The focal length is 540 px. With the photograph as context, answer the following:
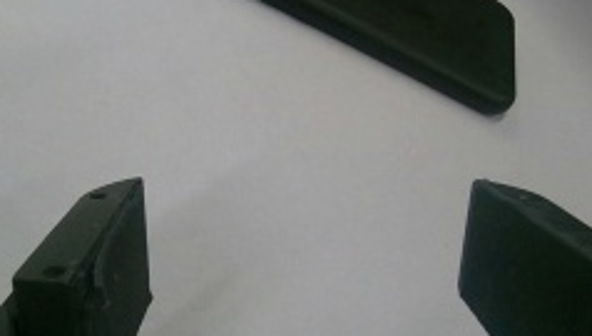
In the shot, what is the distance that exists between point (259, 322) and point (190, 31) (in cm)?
11.4

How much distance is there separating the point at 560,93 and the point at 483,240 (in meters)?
0.219

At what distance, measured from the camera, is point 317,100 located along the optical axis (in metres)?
0.215

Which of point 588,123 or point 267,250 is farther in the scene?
point 588,123

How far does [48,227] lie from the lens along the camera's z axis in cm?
14.6

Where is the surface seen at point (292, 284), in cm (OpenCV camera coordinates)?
(-0.1, 3.7, 16.8)

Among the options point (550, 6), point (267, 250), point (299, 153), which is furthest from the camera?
point (550, 6)

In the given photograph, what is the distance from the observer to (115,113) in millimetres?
175

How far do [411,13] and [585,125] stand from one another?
109 millimetres

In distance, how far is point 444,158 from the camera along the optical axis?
228mm

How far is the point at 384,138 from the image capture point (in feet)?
0.723

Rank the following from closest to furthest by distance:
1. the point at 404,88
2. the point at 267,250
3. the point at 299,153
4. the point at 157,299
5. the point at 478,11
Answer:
the point at 157,299 → the point at 267,250 → the point at 299,153 → the point at 404,88 → the point at 478,11

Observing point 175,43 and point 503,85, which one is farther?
point 503,85

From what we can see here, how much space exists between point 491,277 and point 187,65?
0.136 metres

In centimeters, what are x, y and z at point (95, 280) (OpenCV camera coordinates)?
(-2.8, 1.6, 7.3)

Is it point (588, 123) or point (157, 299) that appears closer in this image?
point (157, 299)

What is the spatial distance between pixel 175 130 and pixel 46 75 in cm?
4.5

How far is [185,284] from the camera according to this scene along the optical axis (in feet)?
0.504

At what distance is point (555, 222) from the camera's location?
0.088 m

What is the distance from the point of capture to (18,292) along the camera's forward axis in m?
0.066

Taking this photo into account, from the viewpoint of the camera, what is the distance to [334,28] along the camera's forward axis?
0.236m

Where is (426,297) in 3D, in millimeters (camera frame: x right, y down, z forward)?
(45, 45, 187)

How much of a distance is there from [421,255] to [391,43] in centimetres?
9.4
